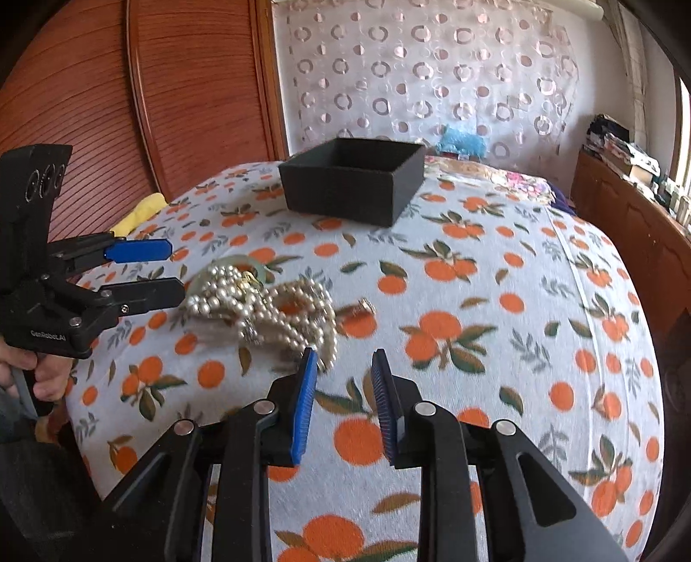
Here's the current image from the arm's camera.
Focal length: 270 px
Along the viewing direction, how far away is the spot at pixel (x=486, y=102)? Answer in a sentence. The camera is separated from the spot at pixel (x=486, y=102) by 56.3 inches.
Nearer to camera: the spot at pixel (x=471, y=380), or the spot at pixel (x=269, y=235)? Answer in a sentence. Of the spot at pixel (x=471, y=380) and the spot at pixel (x=269, y=235), nearest the camera position is the spot at pixel (x=471, y=380).
How far is the spot at pixel (x=493, y=338) located from the spot at pixel (x=471, y=380)? Answer in a sentence. The straight-line distance between the spot at pixel (x=493, y=338) and the spot at pixel (x=471, y=380) is 1.4 inches.
please estimate depth for the spot at pixel (x=472, y=174)
Answer in a sentence. The camera sees the spot at pixel (x=472, y=174) at a depth of 44.5 inches.
